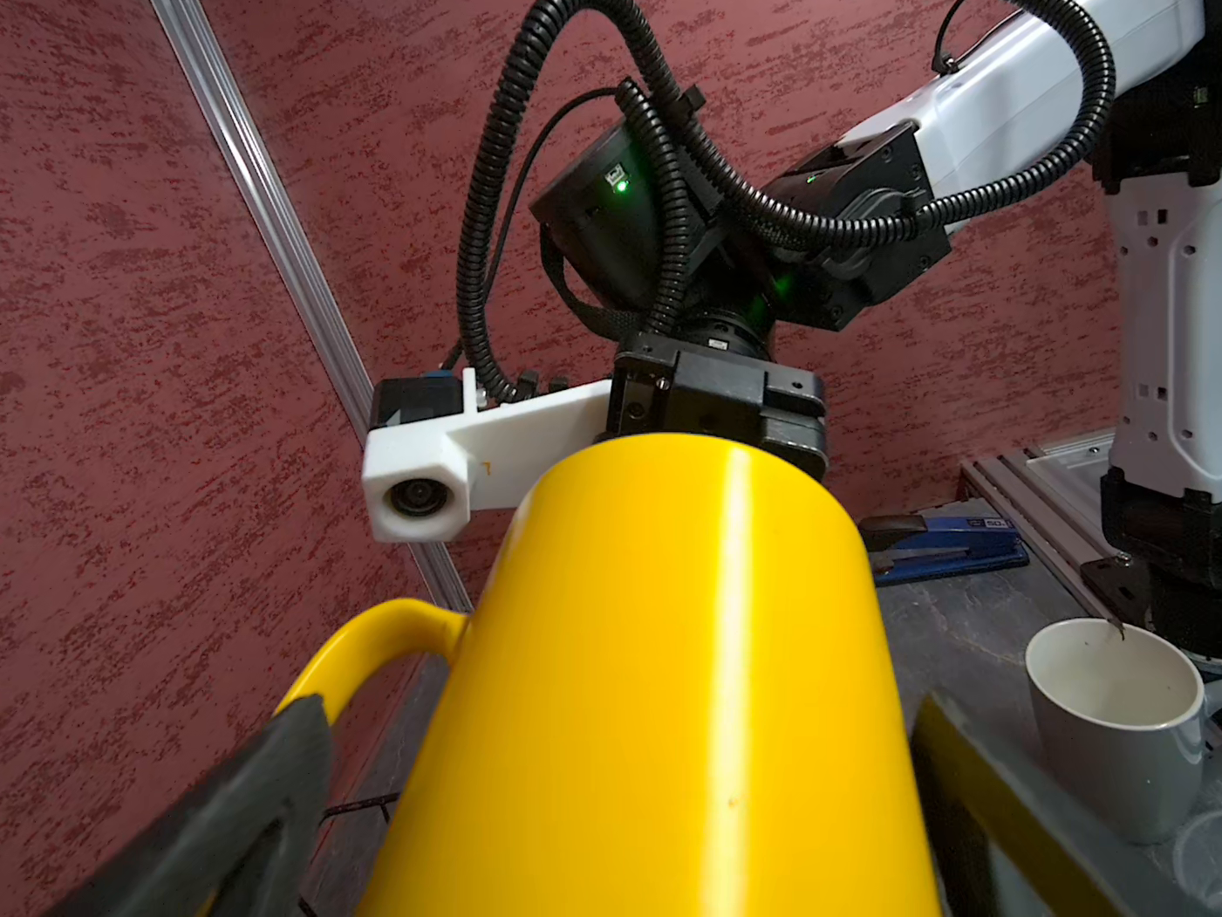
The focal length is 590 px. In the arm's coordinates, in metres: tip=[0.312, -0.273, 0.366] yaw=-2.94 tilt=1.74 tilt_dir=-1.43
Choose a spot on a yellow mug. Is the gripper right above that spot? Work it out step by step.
Yellow mug: at (662, 758)
Going straight down, the gripper lands at: (619, 721)
Error right in the image ≈ 0.011 m
Error up in the image ≈ -0.023 m
Image right, in the arm's axes = (cos(yaw), sin(yaw)) = (cos(-2.94), sin(-2.94)) = (-0.980, -0.200)
Image up, in the arm's axes = (-sin(yaw), cos(yaw)) = (0.200, -0.980)
Move = error right · image right + error up · image up = 0.011 · (-0.980, -0.200) + (-0.023) · (0.200, -0.980) = (-0.015, 0.020) m
Goal = tip + move = (0.312, -0.273) + (-0.015, 0.020) = (0.297, -0.253) m
Distance to move = √((-0.015)² + 0.020²) = 0.025 m
Lined up (within 0.02 m)? 0.025 ≥ 0.02, so no
